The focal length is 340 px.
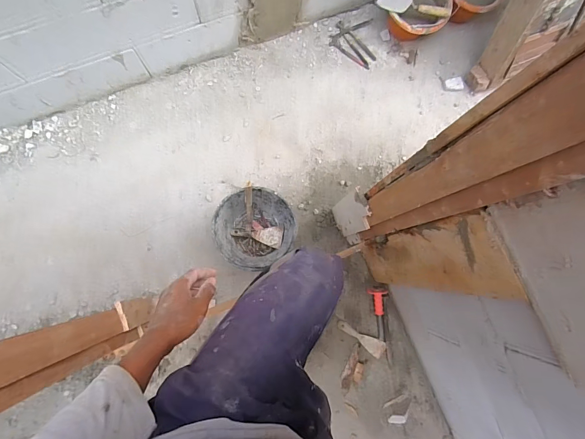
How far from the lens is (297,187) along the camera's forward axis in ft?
4.507

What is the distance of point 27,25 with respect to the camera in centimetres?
95.3

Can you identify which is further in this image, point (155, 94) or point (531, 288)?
point (155, 94)

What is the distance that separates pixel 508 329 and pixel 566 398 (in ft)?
0.431

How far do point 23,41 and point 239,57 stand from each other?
0.717m

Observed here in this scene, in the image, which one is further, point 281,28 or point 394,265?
point 281,28

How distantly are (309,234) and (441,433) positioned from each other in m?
0.898

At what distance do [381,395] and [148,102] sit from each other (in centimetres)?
146.1

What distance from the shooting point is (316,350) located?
1306 mm

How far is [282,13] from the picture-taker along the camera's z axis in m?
1.313

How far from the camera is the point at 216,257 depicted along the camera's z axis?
4.333 ft

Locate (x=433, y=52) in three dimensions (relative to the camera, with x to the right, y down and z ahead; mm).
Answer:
(597, -705, 1452)

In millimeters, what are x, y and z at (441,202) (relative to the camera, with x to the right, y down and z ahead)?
(271, -31, 625)

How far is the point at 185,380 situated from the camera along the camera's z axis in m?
0.438

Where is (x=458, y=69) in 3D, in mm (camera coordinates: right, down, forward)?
(704, -633, 1451)

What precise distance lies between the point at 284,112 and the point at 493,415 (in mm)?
1208

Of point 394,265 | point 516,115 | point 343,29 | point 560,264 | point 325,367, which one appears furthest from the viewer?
point 343,29

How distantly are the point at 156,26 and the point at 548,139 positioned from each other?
1.181 m

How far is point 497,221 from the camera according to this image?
1.795 ft

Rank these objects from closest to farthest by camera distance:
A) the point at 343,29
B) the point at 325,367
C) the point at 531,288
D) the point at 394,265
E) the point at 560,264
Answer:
the point at 560,264 < the point at 531,288 < the point at 394,265 < the point at 325,367 < the point at 343,29

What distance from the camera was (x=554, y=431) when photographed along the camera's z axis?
662 mm

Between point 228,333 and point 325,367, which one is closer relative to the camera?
point 228,333

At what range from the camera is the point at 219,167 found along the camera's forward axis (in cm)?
136.1
